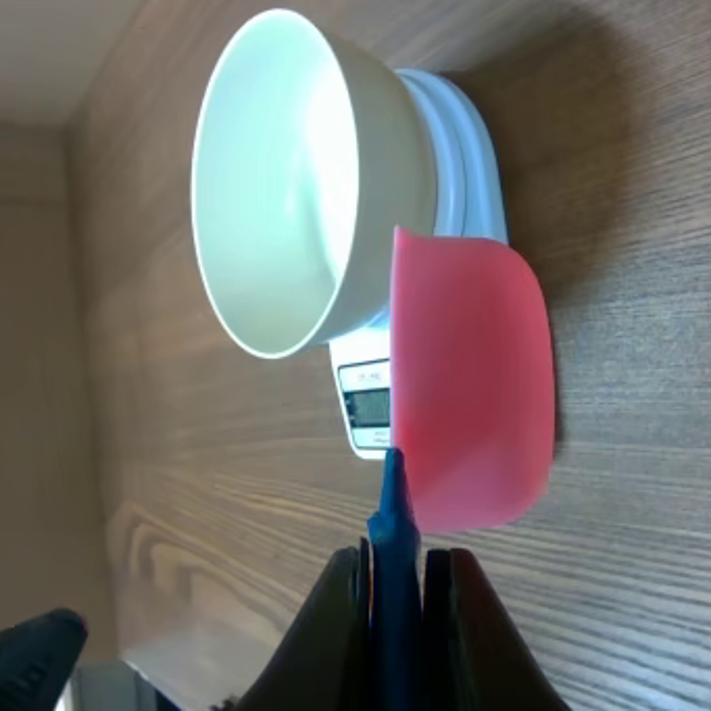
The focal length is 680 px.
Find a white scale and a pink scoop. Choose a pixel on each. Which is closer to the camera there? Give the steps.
White scale: at (468, 217), depth ~ 33.1 cm
Pink scoop: at (472, 357), depth ~ 13.6 cm
Compare the depths: 13.6 < 33.1
Answer: pink scoop
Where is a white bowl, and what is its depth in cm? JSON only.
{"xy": [315, 178], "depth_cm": 40.1}
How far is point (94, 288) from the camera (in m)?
0.926
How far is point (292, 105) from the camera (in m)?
0.384
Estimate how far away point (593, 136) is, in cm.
30.5
